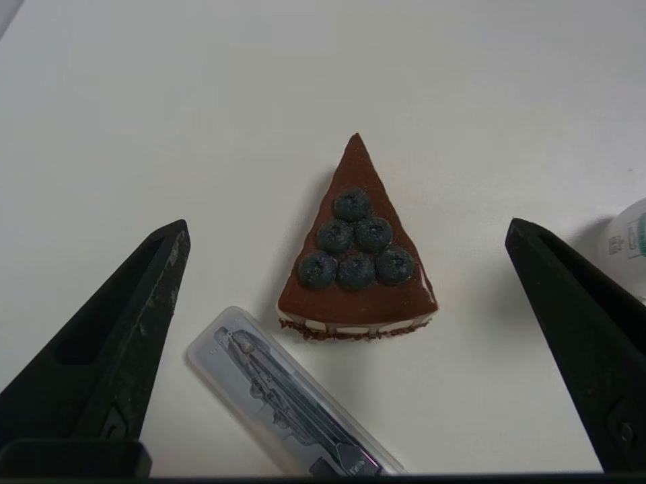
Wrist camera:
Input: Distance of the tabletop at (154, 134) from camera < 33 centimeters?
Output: yes
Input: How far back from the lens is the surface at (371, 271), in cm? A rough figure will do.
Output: Looks like 18 centimeters.
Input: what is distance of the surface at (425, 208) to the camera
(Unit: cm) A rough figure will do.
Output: Estimated at 24 centimeters.
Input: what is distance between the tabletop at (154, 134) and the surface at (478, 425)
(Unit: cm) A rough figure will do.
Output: About 24 centimeters.
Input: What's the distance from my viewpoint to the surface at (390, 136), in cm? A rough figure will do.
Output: Close to 25 centimeters.
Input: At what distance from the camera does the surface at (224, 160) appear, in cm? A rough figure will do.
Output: Depth: 25 centimeters.
